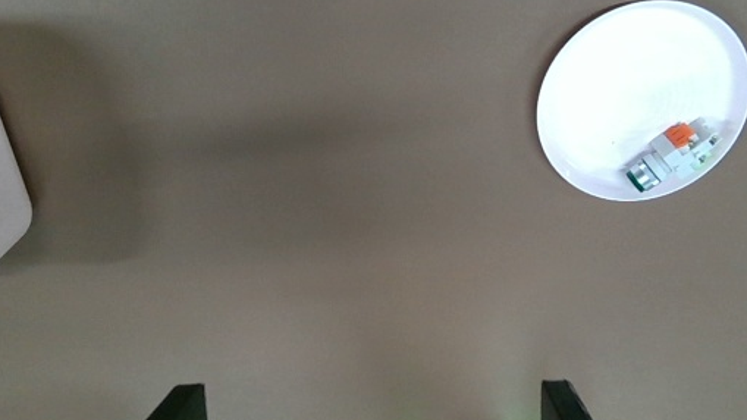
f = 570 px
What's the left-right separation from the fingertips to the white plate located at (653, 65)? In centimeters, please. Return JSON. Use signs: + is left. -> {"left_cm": -22.5}
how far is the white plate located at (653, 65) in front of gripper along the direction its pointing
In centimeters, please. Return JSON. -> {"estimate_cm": 34.3}
